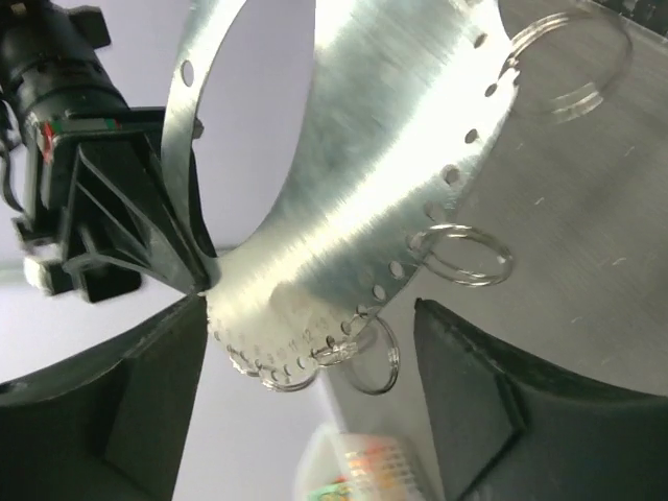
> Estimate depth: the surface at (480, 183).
About 42.5 cm.
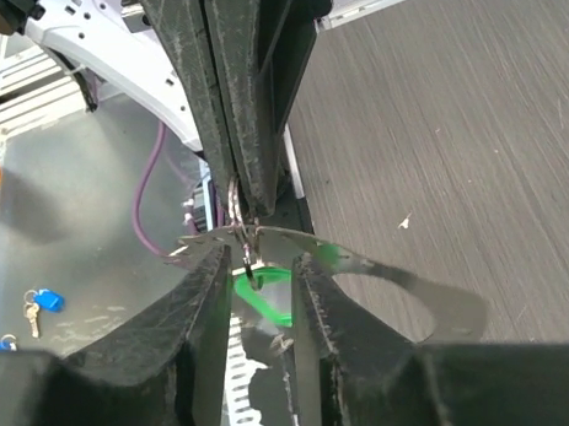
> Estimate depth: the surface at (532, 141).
About 57.6 cm.
